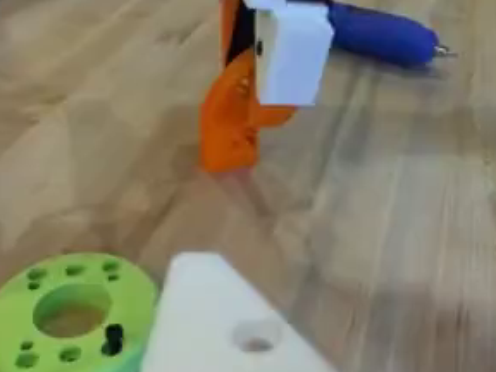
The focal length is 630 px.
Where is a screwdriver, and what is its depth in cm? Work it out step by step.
Position in the image: (383, 35)
Edges: (383, 61), (394, 16)
Size in the image = √((394 - 383)² + (61 - 16)²) = 46 px
True size ≈ 4.5 cm
Distance = focal length × true size / size in the image = 630 × 4.5 / 46 = 61.6 cm
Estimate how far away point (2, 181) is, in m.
0.43
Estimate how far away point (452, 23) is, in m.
0.74
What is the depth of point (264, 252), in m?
0.40
